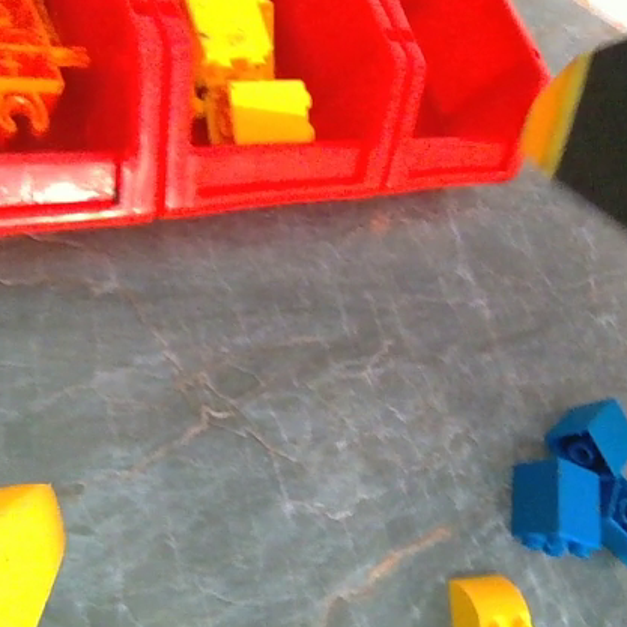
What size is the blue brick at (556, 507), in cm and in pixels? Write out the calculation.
True size ~ 4.8 cm
Edge pixels: (556, 459), (556, 555)
Size in pixels = 555 - 459 = 96 px
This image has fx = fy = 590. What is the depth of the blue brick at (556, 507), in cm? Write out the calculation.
Depth = focal length * true size / size in pixels = 590 * 4.8 / 96 = 29.5 cm
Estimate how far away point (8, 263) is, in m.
0.226
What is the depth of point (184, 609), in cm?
21.7
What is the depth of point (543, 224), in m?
0.433
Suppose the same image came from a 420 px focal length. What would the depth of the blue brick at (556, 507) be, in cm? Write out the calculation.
Depth = focal length * true size / size in pixels = 420 * 4.8 / 96 = 21.0 cm
